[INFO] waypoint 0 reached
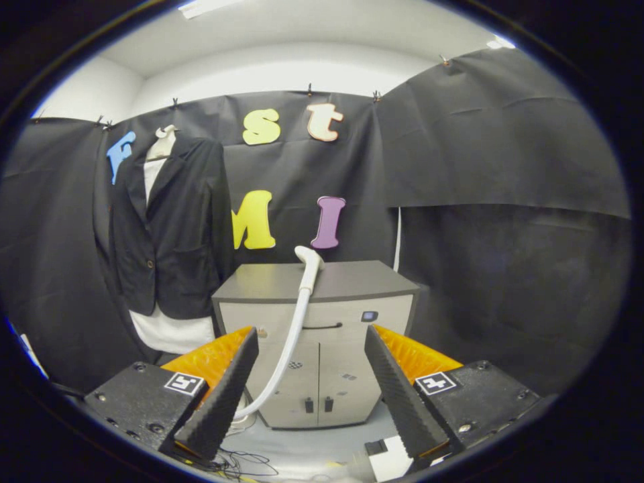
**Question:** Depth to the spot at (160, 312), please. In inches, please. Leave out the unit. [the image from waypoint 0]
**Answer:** 20.8

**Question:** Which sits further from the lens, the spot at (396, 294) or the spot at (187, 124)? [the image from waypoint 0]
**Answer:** spot at (187, 124)

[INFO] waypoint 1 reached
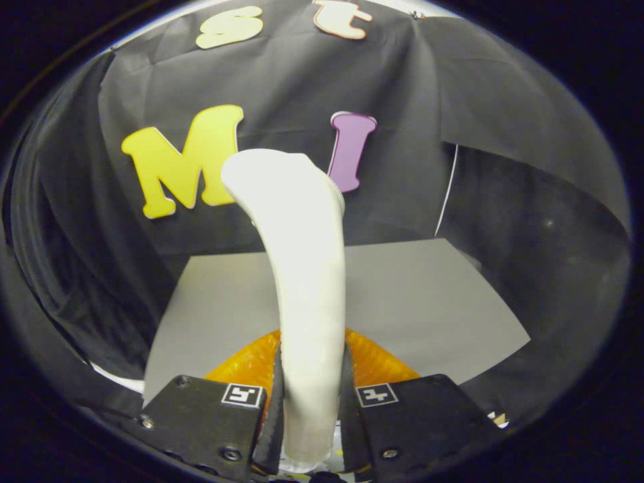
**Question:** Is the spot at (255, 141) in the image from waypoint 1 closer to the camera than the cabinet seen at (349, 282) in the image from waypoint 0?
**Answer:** yes

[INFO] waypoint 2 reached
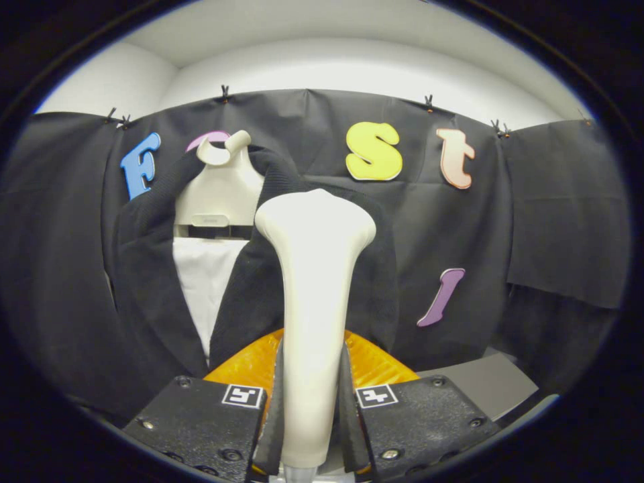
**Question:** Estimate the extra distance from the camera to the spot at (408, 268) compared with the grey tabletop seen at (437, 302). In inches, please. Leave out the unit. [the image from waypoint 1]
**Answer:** 2.9

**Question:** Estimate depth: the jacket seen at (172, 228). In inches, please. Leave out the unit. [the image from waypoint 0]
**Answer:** 20.2

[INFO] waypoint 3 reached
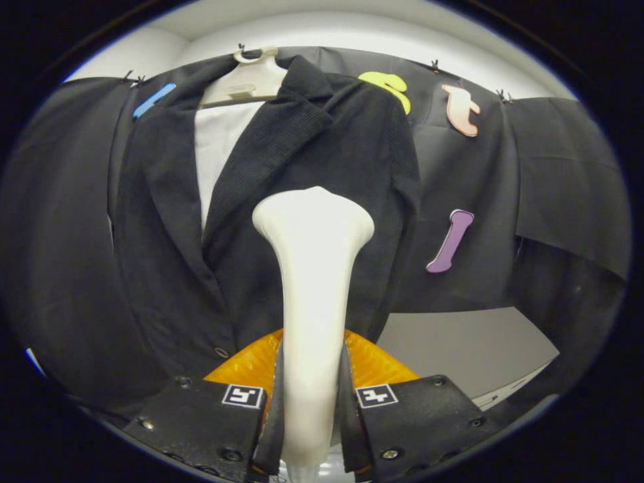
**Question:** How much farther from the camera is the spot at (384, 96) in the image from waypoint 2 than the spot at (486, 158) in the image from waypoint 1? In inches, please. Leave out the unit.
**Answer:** 6.0

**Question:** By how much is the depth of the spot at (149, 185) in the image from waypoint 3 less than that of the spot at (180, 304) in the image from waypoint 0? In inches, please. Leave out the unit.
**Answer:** 14.0

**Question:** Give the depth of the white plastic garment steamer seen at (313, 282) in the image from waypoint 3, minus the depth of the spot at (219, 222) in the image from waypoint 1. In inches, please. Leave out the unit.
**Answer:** -18.2

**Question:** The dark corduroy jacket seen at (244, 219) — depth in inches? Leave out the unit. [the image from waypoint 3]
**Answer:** 8.0

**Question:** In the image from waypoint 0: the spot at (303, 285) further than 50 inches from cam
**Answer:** no

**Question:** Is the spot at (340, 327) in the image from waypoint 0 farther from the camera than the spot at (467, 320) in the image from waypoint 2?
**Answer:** no

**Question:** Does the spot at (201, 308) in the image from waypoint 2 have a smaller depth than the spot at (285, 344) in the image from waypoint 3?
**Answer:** no

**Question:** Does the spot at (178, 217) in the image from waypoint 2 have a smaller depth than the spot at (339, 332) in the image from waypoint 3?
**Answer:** no

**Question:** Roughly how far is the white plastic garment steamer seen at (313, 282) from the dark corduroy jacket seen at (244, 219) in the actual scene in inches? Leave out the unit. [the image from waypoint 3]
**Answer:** 4.8

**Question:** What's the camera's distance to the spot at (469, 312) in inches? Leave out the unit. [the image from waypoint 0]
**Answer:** 26.2

